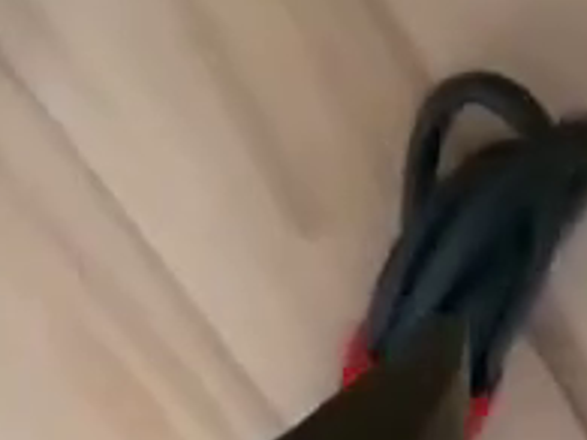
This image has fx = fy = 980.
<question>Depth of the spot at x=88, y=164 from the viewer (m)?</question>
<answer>It's roughly 0.196 meters from the lens.</answer>
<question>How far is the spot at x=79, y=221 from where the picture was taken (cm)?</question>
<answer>20.4 centimeters or so.</answer>
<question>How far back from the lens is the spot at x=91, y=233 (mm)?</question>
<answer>Approximately 204 millimeters.</answer>
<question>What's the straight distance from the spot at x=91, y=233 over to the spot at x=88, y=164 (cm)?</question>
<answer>My estimate is 1.6 centimeters.</answer>
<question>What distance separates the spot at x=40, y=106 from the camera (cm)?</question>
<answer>About 19.3 centimeters from the camera.</answer>
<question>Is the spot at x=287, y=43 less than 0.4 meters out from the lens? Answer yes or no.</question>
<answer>yes</answer>
